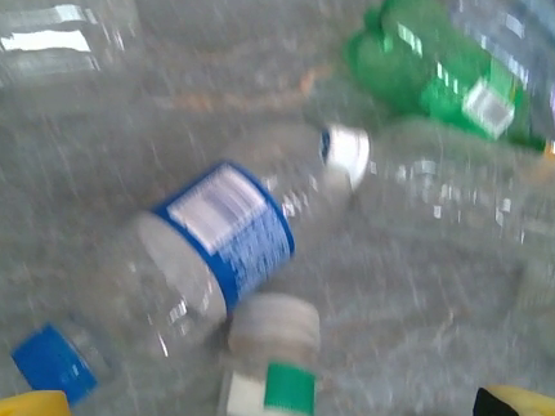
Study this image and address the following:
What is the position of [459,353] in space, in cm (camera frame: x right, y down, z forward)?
(10.5, 8.4, 29.2)

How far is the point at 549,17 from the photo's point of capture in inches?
14.32

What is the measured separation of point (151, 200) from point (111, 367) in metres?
0.090

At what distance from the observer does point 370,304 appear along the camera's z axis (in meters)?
0.280

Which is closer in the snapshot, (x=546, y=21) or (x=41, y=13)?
(x=41, y=13)

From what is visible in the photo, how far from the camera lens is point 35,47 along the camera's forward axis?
198mm

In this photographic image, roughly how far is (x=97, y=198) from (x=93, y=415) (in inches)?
3.84

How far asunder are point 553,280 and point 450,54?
16.9cm

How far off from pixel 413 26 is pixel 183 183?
0.157 metres

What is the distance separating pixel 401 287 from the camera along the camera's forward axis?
0.959 ft

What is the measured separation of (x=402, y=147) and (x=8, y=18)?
0.187m

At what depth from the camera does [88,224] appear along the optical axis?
0.766 feet

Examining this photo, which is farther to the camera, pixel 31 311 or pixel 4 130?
pixel 4 130

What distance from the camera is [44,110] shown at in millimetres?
232

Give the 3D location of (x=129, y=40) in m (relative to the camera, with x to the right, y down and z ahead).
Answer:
(-0.063, -0.072, 0.217)

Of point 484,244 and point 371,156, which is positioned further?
point 484,244

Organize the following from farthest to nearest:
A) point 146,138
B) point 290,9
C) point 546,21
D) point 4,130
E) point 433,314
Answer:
1. point 546,21
2. point 290,9
3. point 433,314
4. point 146,138
5. point 4,130

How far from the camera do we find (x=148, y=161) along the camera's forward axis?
258 mm

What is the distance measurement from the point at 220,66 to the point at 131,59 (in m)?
0.084

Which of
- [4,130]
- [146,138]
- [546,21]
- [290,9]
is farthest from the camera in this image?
[546,21]

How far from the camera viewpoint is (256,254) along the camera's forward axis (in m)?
0.203

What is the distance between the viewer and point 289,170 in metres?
0.225

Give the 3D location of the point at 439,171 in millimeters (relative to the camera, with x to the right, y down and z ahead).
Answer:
(83, -18, 261)
